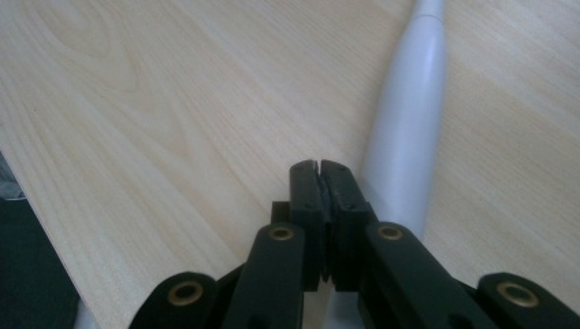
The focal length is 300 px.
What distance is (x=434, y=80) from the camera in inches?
5.11

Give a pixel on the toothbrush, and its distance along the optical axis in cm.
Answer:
(406, 136), 11.9 cm

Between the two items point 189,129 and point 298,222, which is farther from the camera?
point 189,129

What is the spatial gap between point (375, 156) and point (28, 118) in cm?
16.2

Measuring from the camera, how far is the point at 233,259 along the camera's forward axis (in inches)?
4.48

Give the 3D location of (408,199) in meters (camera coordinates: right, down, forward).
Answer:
(0.042, 0.012, 0.104)

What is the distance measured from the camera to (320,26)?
6.20 inches

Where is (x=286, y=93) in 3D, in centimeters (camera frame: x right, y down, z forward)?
(-0.1, -3.4, 14.2)

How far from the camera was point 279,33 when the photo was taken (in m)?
0.16

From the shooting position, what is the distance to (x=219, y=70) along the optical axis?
14.8 cm

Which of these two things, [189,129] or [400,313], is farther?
[189,129]

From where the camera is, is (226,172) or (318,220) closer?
(318,220)

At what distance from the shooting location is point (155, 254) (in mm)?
115

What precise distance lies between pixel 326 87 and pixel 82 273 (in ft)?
0.42

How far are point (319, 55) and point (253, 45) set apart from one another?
34 millimetres

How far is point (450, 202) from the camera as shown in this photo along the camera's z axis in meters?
0.12

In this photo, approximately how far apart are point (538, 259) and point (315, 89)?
113mm

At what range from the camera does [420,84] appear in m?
0.13
